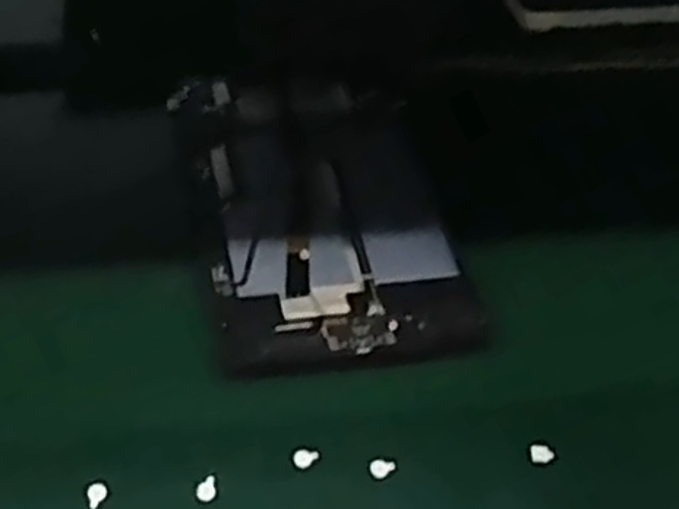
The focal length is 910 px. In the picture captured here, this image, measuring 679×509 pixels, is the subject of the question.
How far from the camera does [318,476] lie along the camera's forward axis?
465mm

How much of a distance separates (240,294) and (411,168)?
152 mm

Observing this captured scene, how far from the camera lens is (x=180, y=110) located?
24.44 inches

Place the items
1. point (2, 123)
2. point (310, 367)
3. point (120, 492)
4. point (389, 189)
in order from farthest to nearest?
point (2, 123), point (389, 189), point (310, 367), point (120, 492)

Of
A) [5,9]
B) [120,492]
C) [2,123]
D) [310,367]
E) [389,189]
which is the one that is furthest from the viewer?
[5,9]

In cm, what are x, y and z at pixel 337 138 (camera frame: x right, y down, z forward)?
(-0.4, -7.6, 60.6)

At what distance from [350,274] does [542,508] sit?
0.536ft

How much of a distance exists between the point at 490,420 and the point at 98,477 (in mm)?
208

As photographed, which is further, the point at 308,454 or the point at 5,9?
the point at 5,9

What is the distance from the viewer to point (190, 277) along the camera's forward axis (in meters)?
0.52

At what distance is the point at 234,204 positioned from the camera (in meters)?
0.56

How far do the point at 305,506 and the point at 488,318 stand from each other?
0.509 feet

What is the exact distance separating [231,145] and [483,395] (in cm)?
22.8

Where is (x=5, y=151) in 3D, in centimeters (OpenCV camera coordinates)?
(-24.0, -7.4, 62.8)

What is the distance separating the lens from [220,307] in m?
0.51

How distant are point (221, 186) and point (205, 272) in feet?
0.24

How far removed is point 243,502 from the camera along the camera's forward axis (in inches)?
17.69

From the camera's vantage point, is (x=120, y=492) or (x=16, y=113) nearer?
(x=120, y=492)

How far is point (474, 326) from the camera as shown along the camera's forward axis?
0.52m

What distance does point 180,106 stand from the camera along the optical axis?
2.031 ft

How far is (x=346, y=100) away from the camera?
2.066 feet

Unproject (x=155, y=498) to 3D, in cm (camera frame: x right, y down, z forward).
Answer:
(-9.2, 12.1, 44.2)

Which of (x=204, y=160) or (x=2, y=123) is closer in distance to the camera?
(x=204, y=160)
